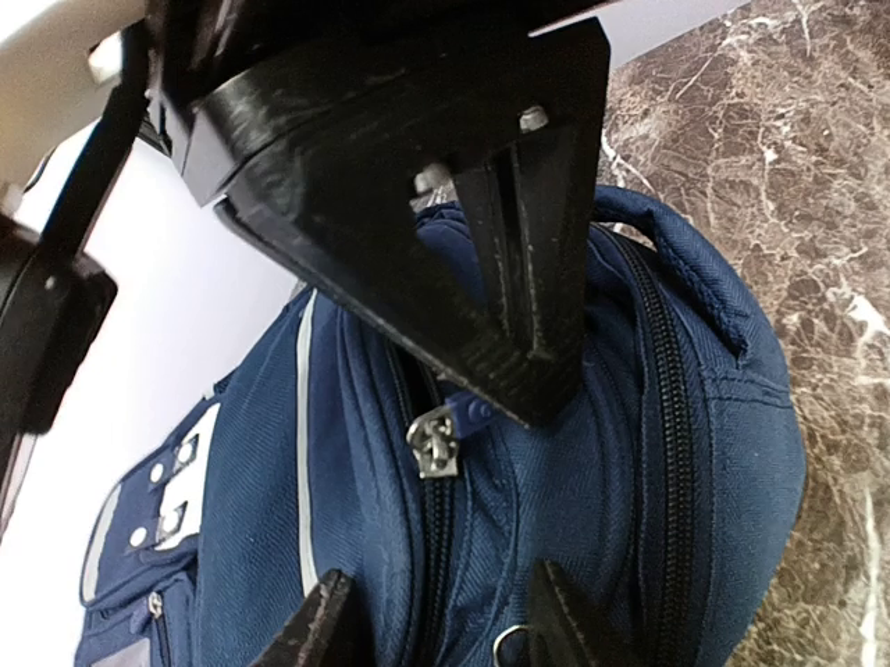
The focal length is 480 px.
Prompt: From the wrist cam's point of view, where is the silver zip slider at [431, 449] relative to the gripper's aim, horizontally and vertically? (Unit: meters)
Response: 0.003m left, 0.025m up

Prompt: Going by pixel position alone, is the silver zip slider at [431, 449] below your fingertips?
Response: no

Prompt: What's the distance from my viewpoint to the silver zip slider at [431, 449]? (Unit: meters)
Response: 0.098m

